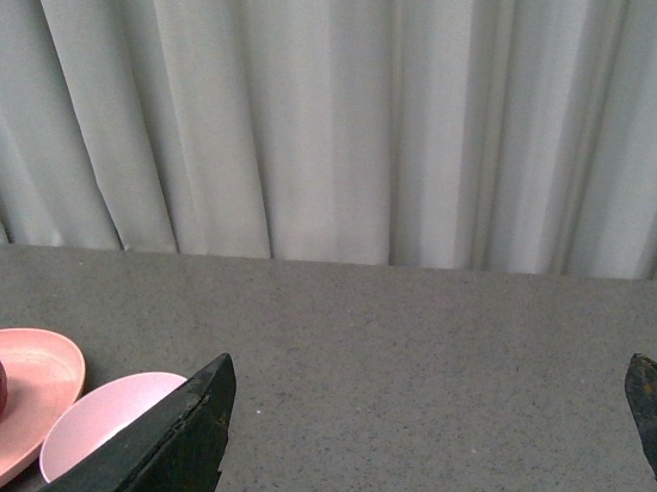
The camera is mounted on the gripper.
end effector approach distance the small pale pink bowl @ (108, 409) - 8.9 in.
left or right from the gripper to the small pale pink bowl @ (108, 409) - Left.
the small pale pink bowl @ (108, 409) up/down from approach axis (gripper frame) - 10.3 in down.
